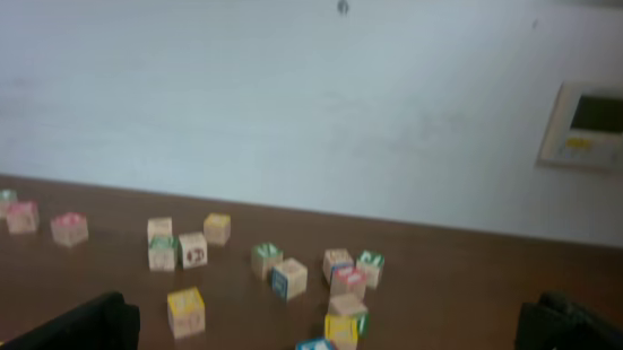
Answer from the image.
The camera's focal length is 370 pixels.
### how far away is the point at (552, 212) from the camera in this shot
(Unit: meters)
Its depth is about 0.623 meters.

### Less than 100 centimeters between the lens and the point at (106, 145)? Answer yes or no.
yes

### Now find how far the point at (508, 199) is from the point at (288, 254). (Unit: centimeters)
Approximately 38.8 centimeters.

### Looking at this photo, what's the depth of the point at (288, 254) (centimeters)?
I'd say 51.4 centimeters.

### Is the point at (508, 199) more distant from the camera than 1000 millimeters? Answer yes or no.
no

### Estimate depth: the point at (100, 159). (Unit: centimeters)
Estimated at 65.2 centimeters.

